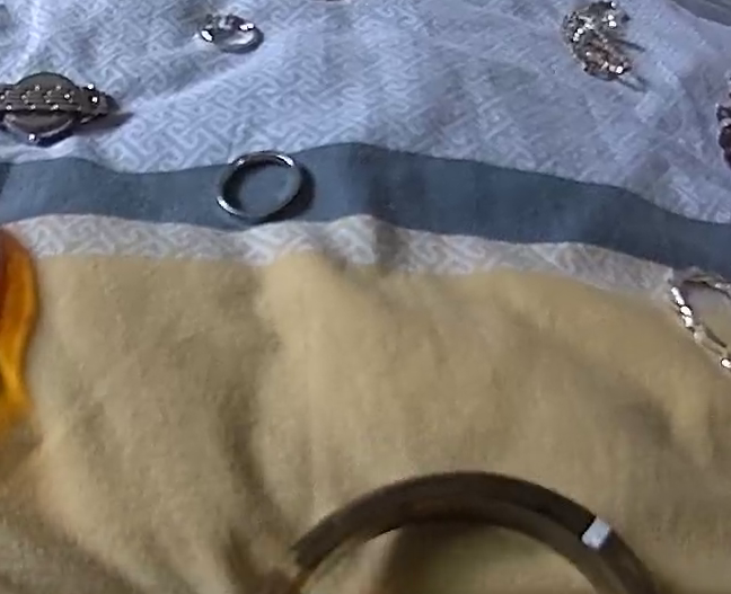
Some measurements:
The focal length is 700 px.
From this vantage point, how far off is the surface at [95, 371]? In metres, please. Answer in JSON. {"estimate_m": 0.124}
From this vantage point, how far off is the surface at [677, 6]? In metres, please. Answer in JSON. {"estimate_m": 0.320}
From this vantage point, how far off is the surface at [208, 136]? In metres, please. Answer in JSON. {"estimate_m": 0.177}
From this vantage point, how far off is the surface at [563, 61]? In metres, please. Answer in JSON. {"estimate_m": 0.243}
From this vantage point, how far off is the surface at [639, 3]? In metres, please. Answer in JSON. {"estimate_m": 0.304}
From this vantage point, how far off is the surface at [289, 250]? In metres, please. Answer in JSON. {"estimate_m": 0.151}
